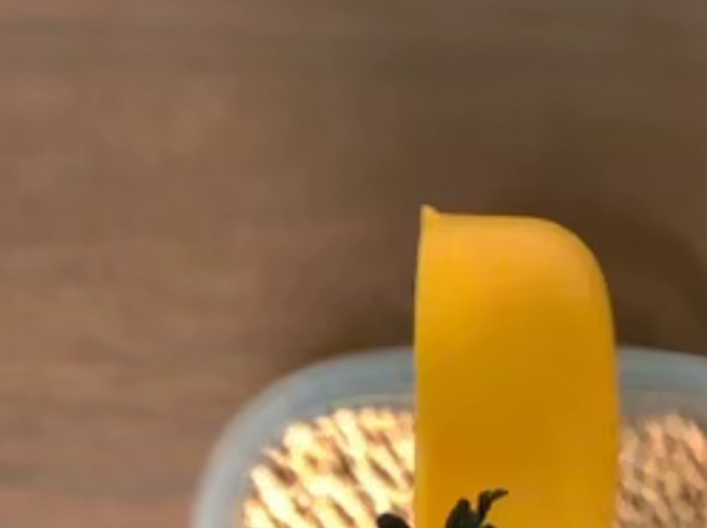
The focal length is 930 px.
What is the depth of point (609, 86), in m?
0.340
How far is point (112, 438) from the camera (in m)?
0.291
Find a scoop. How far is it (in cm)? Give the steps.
Pixel: (515, 313)
Edges: (415, 395), (617, 395)
Size in pixels = 617 − 415 = 202 px
Real size ≈ 2.9 cm
Distance from the camera = focal length × real size / size in pixels = 930 × 2.9 / 202 = 13.4 cm
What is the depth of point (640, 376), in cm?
24.2
